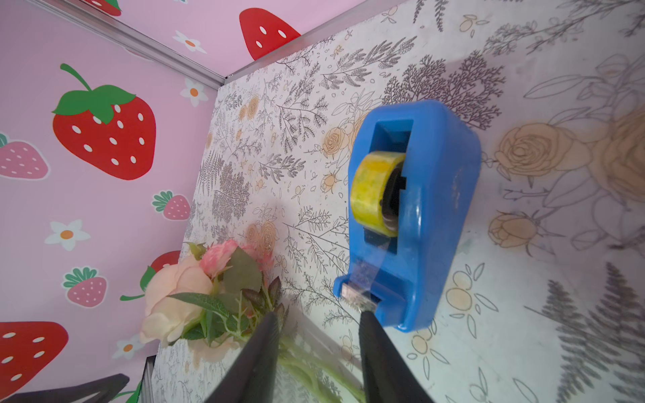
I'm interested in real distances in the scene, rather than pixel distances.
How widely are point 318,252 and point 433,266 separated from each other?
0.382 feet

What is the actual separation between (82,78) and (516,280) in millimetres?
723

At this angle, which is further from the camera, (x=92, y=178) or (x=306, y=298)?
(x=92, y=178)

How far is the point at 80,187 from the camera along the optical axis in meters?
0.480

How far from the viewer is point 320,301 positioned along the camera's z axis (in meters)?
0.204

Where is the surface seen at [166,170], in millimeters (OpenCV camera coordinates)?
(-388, -65, 575)

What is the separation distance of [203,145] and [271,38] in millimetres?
362

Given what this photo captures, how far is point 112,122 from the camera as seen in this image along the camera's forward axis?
0.495 metres

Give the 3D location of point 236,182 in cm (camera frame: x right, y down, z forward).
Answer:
(-14.1, -2.4, 38.4)

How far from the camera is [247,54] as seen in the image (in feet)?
1.458

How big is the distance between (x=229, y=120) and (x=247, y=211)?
218 mm

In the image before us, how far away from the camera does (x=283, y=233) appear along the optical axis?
26.4cm

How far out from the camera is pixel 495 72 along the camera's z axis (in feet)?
0.443

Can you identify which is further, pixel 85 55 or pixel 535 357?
pixel 85 55

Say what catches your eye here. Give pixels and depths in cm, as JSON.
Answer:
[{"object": "blue tape dispenser", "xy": [439, 209], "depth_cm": 11.1}, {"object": "strawberry wall", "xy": [105, 140], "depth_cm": 49.3}, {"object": "bouquet", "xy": [181, 296], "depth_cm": 19.5}]

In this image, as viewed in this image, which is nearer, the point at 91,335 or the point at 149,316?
the point at 149,316

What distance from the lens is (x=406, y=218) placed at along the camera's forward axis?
115 mm

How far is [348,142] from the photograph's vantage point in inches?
8.38
